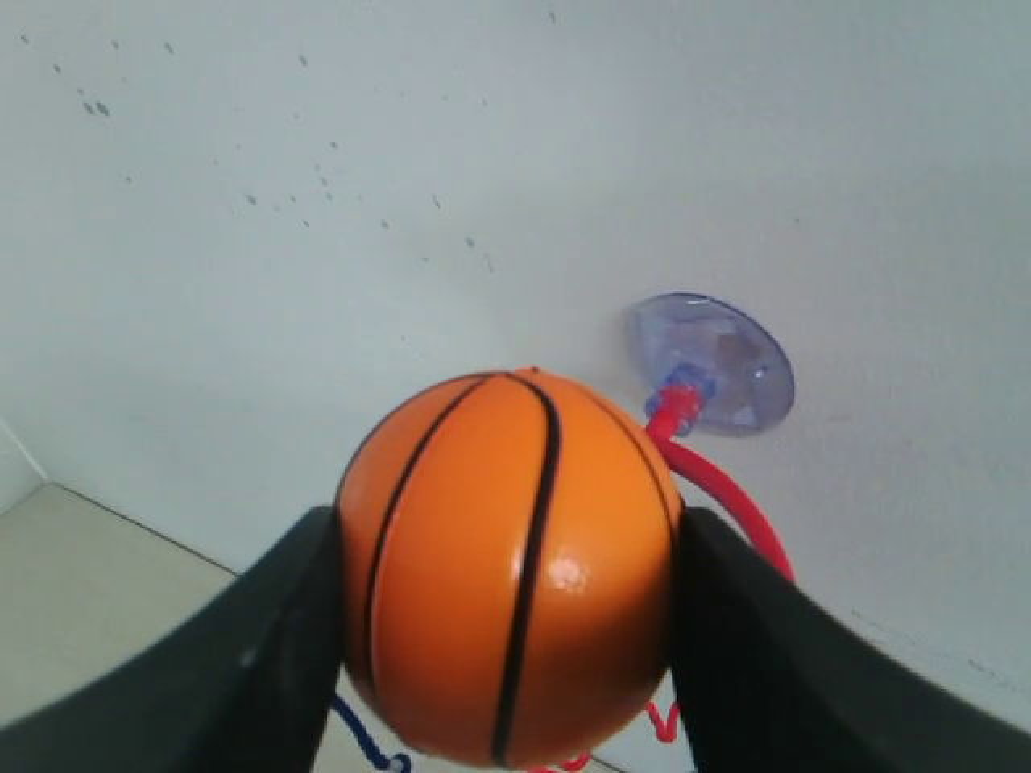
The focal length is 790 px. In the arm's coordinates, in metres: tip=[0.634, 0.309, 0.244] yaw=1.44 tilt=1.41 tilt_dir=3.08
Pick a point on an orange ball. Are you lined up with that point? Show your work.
Orange ball: at (509, 566)
Where the gripper would land if lowered straight down: (509, 564)
Offset right in the image ≈ 0.006 m
Offset up in the image ≈ -0.017 m
Image right, in the arm's axes = (cos(yaw), sin(yaw)) = (cos(1.44), sin(1.44)) = (0.130, 0.991)
Image up, in the arm's axes = (-sin(yaw), cos(yaw)) = (-0.991, 0.130)
Move = offset right × image right + offset up × image up = 0.006 × (0.130, 0.991) + (-0.017) × (-0.991, 0.130) = (0.018, 0.004) m
Target = tip + move = (0.634, 0.309) + (0.018, 0.004) = (0.652, 0.313) m
Length of the move = √(0.018² + 0.004²) = 0.018 m
Lined up (within 0.02 m)? 0.018 < 0.02, so yes
